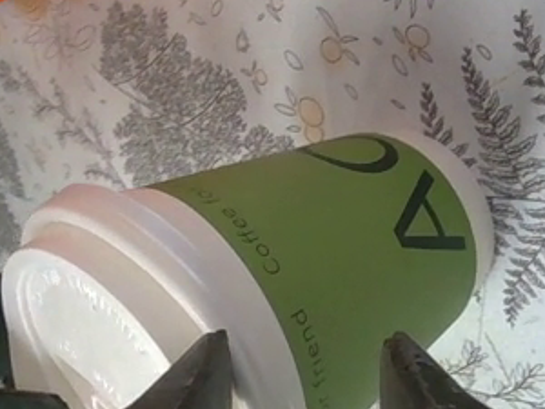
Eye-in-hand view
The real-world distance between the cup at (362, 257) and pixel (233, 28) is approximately 0.127 m.
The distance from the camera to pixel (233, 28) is 0.281 m.
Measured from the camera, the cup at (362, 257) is 0.184 m away.
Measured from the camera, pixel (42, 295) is 0.175 m away.
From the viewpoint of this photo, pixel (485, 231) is 0.227 m away.
